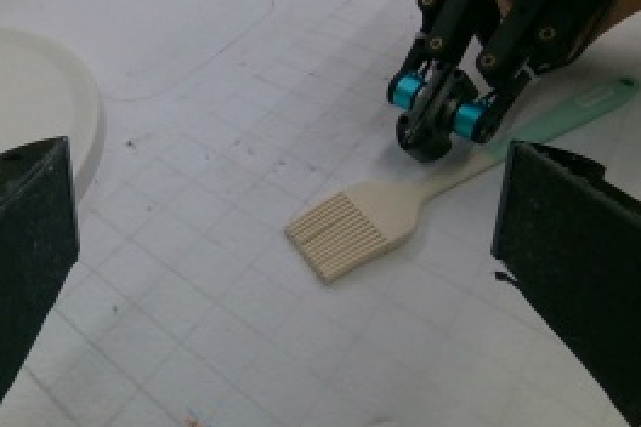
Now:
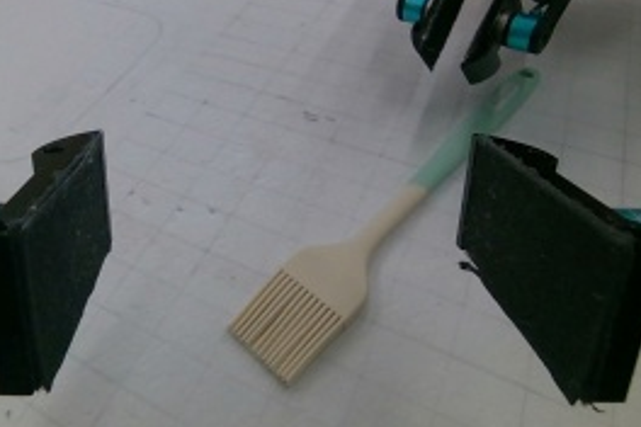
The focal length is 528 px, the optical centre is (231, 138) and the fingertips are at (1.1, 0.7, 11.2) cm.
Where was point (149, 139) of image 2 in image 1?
[256, 99]
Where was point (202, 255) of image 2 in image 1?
[301, 206]
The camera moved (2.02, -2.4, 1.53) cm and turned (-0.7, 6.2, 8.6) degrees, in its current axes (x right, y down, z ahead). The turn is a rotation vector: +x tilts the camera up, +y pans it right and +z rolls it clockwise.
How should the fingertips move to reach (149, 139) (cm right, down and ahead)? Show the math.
Same point in image 1: (256, 99)
Lens distortion: small
Corrected for the turn = (256, 99) rotated by (0.7, -6.2, -8.6) degrees = (192, 93)
Parallax in y = 93 - 139 = -46 px
Pixels from centre = 93 - 138 = -45 px
Depth = (focal length × move down - pixels from centre × move ahead) / parallax = (528 × (-2.4) - (-45) × 1.53) / (-46) = (-1267.2 - (-68.85)) / (-46) = -1198.35 / (-46) = 26.1 cm
Right of the camera = (x - centre x) × depth / focal length = (149 - 231) × 26.1 / 528 = -4.1 cm
Down from the camera = (y - centre y) × depth / focal length = (139 - 138) × 26.1 / 528 = 0.0 cm
Offset = (right, down, depth) - fingertips = (-4.1, 0.0, 26.1) - (1.1, 0.7, 11.2) = (-5.2, -0.7, 14.9) cm
If I closed now, would that point be between the fingertips? no
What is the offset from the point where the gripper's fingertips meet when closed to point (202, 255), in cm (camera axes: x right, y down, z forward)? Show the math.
Same point in image 1: (301, 206)
Lens distortion: small
Corrected for the turn = (301, 206) rotated by (0.7, -6.2, -8.6) degrees = (252, 192)
Parallax in y = 192 - 255 = -63 px
Pixels from centre = 192 - 138 = 54 px
Depth = (focal length × move down - pixels from centre × move ahead) / parallax = (528 × (-2.4) - 54 × 1.53) / (-63) = (-1267.2 - 82.62) / (-63) = -1349.82 / (-63) = 21.4 cm
Right of the camera = (x - centre x) × depth / focal length = (202 - 231) × 21.4 / 528 = -1.2 cm
Down from the camera = (y - centre y) × depth / focal length = (255 - 138) × 21.4 / 528 = 4.7 cm
Offset = (right, down, depth) - fingertips = (-1.2, 4.7, 21.4) - (1.1, 0.7, 11.2) = (-2.3, 4.0, 10.2) cm
If I closed now, would that point be between the fingertips? no
